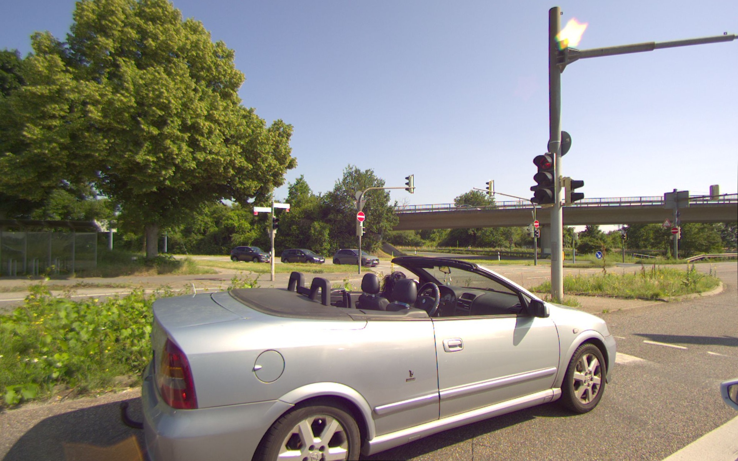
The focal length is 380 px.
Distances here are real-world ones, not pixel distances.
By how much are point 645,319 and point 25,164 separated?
23.4 m

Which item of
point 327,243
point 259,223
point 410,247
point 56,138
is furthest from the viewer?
point 410,247

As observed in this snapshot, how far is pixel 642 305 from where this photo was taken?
8389mm

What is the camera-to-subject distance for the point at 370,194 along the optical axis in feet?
168

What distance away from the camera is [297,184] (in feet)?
177

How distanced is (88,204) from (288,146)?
21.4 meters

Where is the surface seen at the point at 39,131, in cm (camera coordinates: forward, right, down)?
(1588, -1394, -410)

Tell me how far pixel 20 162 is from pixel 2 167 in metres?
0.71

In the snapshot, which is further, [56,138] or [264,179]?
[264,179]

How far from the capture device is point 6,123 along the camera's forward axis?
21.7m

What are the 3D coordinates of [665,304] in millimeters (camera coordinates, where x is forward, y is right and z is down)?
(8636, 6699, 1552)

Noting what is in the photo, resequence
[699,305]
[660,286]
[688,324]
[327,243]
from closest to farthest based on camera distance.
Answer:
[688,324] → [699,305] → [660,286] → [327,243]

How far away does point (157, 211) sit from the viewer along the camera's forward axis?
70.5ft

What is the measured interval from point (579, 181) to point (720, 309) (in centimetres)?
394

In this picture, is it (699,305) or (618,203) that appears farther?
(618,203)

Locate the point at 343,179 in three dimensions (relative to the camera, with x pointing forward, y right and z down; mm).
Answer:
(49037, -3680, -6642)

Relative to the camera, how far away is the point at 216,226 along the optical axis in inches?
2182

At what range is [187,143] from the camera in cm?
1964

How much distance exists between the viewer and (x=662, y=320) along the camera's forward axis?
6.89m

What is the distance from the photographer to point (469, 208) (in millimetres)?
53496

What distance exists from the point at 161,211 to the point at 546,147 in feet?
66.6

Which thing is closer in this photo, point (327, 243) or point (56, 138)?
point (56, 138)

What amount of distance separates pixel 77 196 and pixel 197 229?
27.3m
